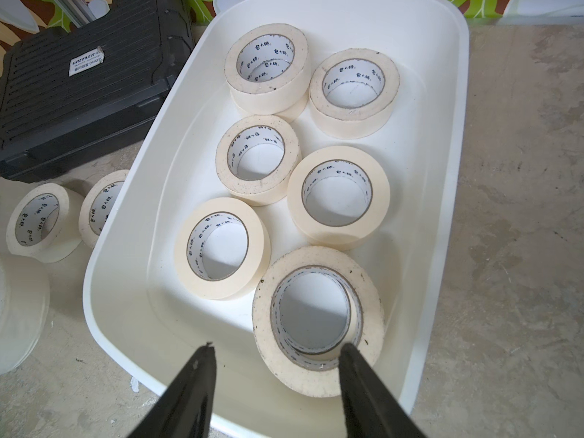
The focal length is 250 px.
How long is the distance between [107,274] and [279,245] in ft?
0.649

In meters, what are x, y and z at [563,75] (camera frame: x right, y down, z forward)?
(0.346, -0.172, 0.344)

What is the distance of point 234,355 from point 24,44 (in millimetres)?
656

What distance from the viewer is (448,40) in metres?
0.288

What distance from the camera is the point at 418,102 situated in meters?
0.347

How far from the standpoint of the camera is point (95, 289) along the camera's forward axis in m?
0.240

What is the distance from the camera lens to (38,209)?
374 mm

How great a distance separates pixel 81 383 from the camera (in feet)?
0.973

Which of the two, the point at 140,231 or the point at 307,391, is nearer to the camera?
the point at 307,391

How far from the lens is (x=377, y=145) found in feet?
1.123

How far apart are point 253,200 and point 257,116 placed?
0.377 ft

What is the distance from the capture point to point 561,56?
13.88 inches

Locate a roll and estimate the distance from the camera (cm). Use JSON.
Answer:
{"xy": [374, 314], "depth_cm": 21.2}

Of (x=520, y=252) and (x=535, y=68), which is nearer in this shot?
(x=520, y=252)

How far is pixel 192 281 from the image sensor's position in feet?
0.916

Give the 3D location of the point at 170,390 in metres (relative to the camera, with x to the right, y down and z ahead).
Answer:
(-0.035, 0.046, 0.068)

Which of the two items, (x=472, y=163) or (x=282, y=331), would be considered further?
(x=472, y=163)

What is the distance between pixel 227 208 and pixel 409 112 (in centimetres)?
27.3
